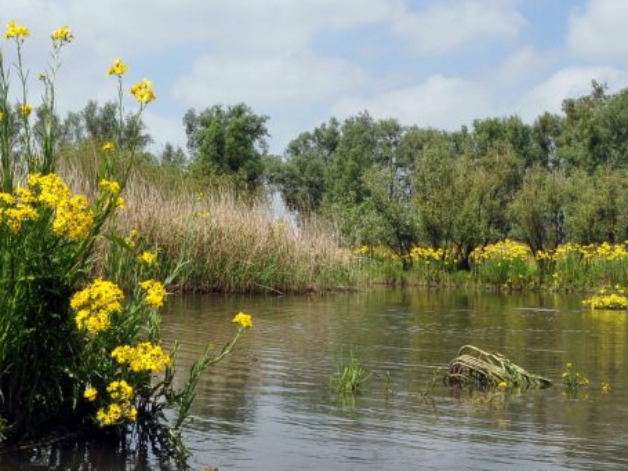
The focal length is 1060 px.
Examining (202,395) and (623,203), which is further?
(623,203)

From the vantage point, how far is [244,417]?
7.79m

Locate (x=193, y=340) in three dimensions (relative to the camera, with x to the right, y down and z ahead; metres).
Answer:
(-1.40, 1.22, 12.25)

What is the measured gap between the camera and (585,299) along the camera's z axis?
2595 cm

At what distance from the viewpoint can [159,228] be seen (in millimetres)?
20399

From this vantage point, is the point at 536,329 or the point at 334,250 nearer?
the point at 536,329

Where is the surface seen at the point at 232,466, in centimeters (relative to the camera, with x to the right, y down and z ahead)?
(-48, 135, 621)

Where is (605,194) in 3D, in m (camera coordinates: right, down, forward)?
(12.34, -1.77, 46.97)

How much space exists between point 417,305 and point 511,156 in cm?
3460

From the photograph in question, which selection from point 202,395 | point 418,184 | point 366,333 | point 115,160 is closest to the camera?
point 115,160

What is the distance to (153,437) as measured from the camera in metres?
6.63

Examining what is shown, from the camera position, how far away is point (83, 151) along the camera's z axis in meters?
31.0

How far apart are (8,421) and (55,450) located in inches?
13.1

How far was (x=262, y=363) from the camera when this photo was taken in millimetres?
10942

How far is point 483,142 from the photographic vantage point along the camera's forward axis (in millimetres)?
73001

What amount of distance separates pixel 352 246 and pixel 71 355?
3005cm

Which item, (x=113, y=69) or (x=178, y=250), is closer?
(x=113, y=69)

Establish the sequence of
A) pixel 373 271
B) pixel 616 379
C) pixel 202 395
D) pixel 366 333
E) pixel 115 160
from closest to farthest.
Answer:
pixel 115 160
pixel 202 395
pixel 616 379
pixel 366 333
pixel 373 271

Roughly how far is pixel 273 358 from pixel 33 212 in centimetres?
601

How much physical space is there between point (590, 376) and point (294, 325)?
5617 mm

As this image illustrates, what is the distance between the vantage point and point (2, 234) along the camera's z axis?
18.9ft

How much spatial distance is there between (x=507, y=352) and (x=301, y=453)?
682cm

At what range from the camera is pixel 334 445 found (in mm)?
6953
